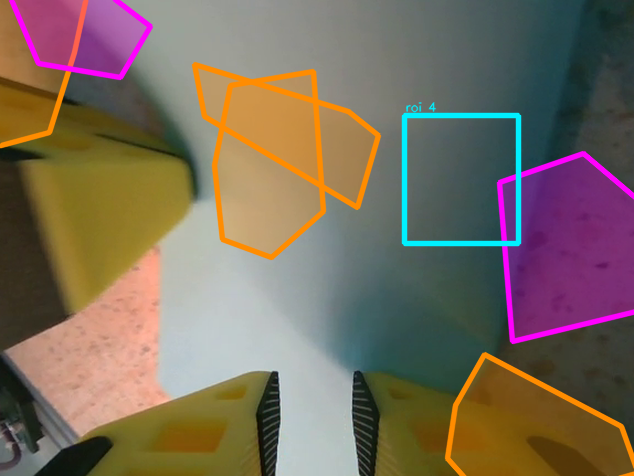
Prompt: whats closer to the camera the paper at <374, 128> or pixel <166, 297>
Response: the paper at <374, 128>

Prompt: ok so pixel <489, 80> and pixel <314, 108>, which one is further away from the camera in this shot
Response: pixel <314, 108>

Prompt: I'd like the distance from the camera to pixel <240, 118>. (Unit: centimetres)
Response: approximately 9.6 centimetres

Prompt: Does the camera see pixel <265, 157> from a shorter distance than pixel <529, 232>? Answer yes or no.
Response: no

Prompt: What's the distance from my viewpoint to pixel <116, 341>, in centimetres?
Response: approximately 18.6 centimetres

